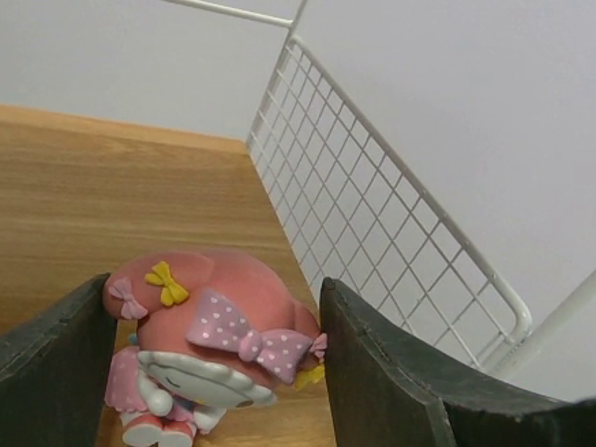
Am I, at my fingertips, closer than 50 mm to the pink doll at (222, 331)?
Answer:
yes
